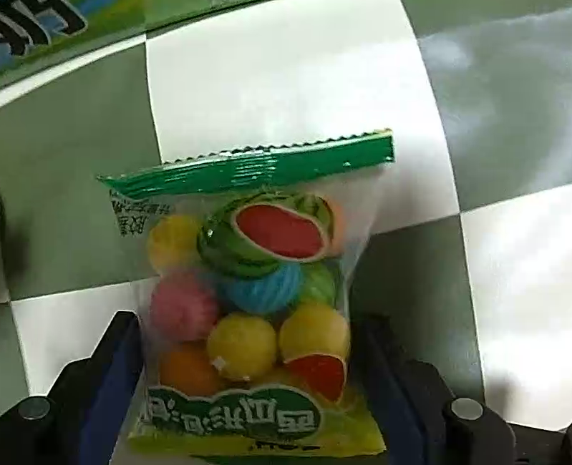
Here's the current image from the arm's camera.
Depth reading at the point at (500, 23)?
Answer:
110 mm
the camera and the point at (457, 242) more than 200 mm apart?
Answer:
No
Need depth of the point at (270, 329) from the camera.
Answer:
100 mm
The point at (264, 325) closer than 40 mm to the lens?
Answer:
No
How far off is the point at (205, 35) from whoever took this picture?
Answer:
124 mm
